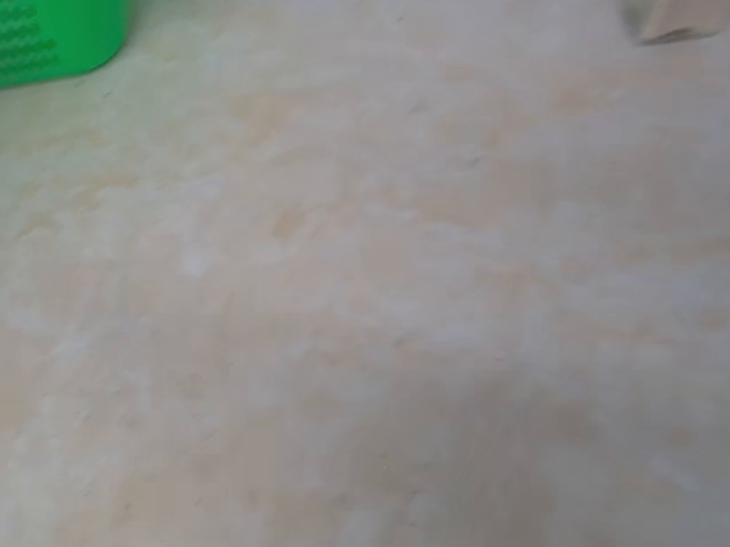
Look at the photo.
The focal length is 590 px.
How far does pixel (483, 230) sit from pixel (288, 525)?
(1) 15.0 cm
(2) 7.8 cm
(1)
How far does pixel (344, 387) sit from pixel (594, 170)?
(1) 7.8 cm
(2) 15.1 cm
(2)
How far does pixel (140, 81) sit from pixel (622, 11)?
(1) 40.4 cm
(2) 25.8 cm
(2)
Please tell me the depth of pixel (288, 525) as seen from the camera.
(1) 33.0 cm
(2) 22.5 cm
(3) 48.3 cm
(2)
